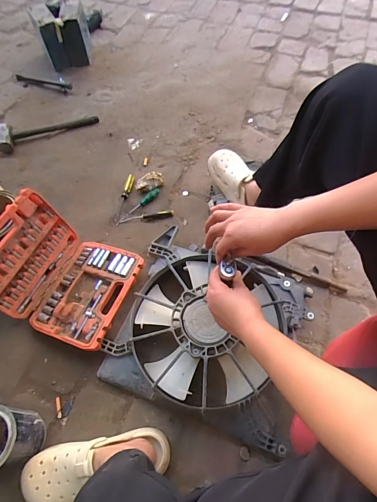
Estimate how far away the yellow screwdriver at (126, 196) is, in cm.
93.0
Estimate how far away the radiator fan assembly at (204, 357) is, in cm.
69.0
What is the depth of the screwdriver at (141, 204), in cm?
91.4
